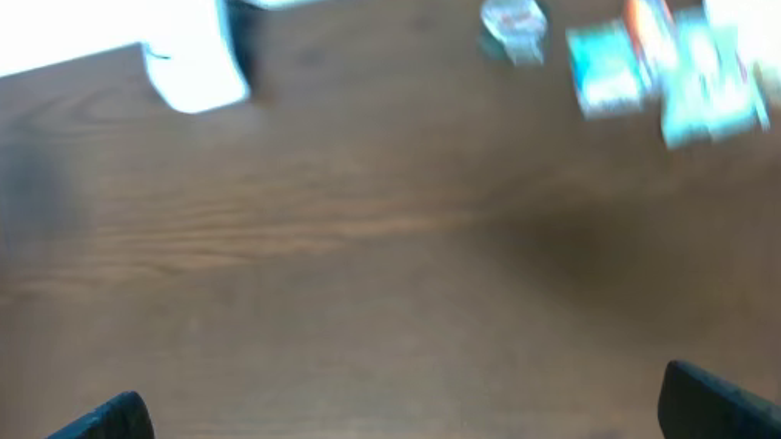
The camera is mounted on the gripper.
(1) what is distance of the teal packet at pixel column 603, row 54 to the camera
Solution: 45.6 centimetres
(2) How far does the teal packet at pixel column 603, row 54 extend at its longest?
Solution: 8.4 centimetres
